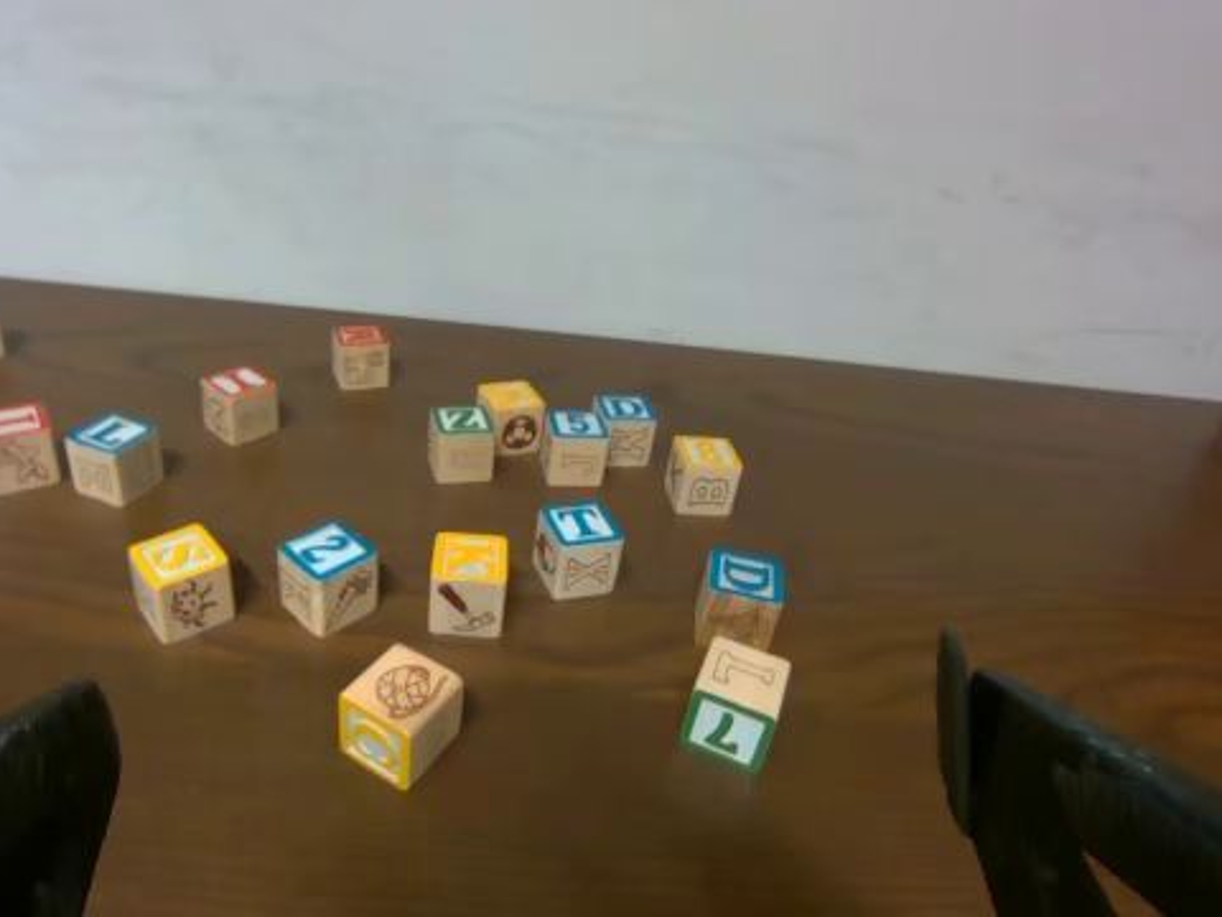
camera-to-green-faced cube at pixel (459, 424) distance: 426 mm
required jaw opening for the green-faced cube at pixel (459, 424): 33 mm
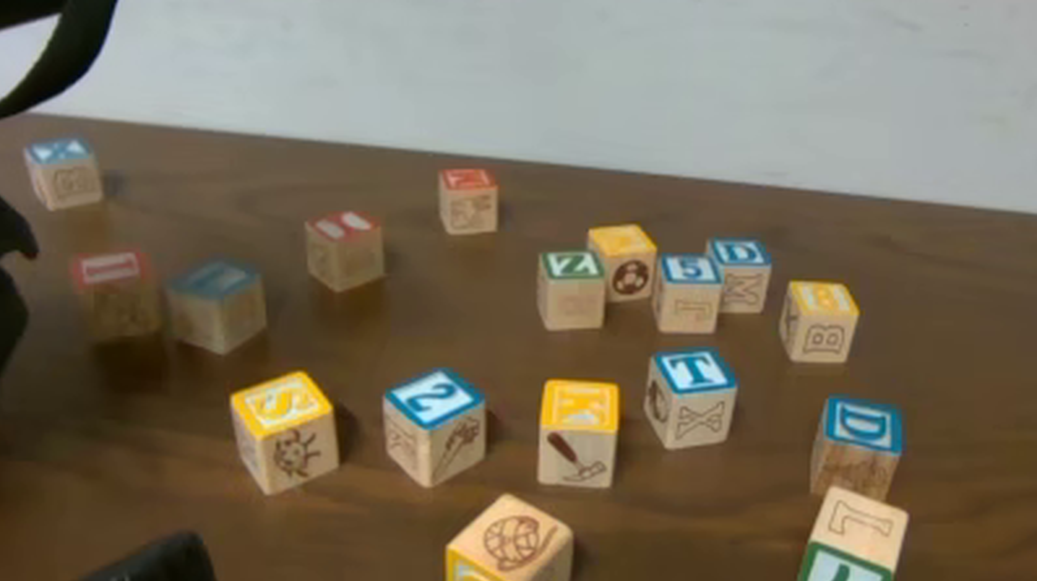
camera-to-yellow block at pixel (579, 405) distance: 336 mm
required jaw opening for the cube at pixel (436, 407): 42 mm
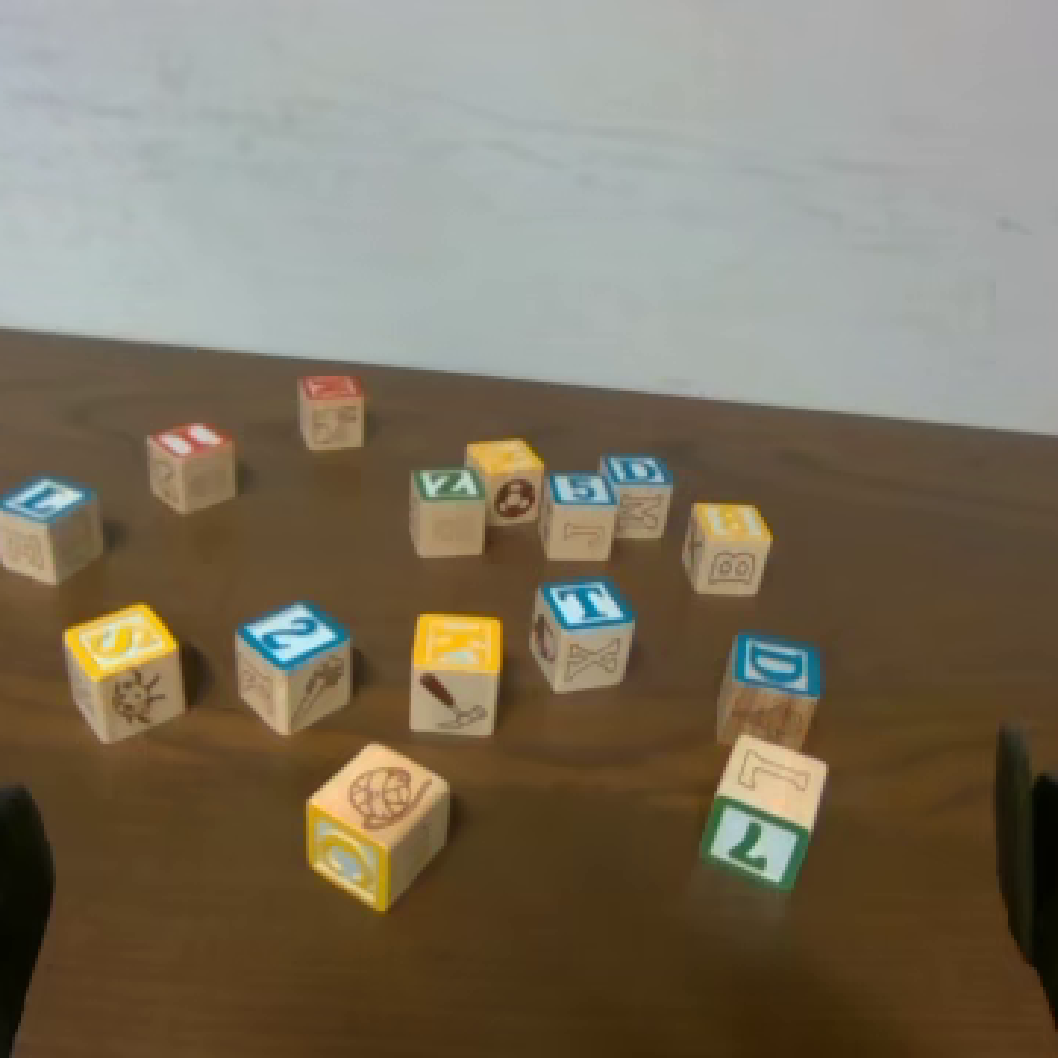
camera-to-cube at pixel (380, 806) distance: 271 mm
